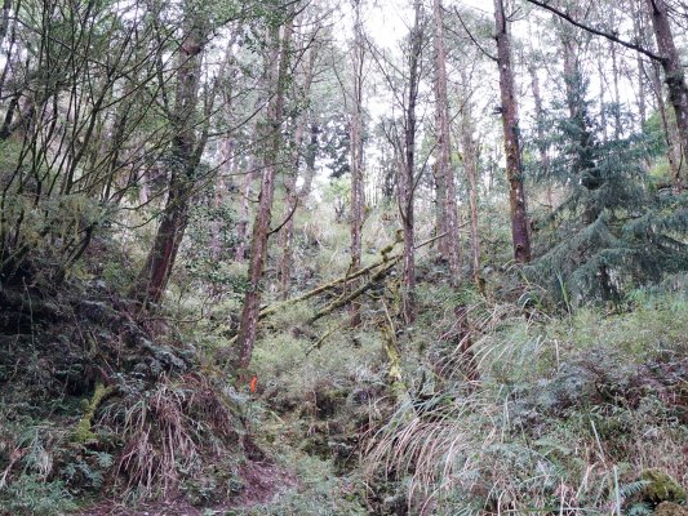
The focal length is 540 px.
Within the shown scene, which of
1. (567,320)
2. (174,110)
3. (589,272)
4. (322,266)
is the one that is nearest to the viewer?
(567,320)

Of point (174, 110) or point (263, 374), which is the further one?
point (263, 374)

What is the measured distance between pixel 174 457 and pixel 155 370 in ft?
4.27

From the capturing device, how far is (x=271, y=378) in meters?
9.79

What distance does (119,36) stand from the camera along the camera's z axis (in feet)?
19.2

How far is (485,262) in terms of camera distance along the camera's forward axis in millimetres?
15785

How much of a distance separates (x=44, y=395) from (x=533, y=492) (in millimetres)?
4621

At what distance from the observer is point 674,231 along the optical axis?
942 cm

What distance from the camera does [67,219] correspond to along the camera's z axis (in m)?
5.32

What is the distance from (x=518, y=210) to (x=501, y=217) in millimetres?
9723

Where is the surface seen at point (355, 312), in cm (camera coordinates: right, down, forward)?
(27, 126, 1241)

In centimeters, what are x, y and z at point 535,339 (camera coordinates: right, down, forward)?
(176, 75, 495)

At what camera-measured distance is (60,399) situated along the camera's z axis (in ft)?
17.9

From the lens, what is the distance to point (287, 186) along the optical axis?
14260 millimetres

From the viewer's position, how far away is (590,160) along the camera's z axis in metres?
10.2

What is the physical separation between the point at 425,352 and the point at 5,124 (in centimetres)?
534

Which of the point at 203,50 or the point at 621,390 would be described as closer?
the point at 621,390

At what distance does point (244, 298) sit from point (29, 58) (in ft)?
15.2

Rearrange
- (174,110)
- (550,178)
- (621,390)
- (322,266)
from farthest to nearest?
(322,266), (550,178), (174,110), (621,390)

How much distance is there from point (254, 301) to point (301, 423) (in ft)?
7.07

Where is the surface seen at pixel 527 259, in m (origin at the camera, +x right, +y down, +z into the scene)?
(3.22, 0.03, 9.44)

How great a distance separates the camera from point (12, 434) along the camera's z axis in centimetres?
454

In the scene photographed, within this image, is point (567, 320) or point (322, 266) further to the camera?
point (322, 266)
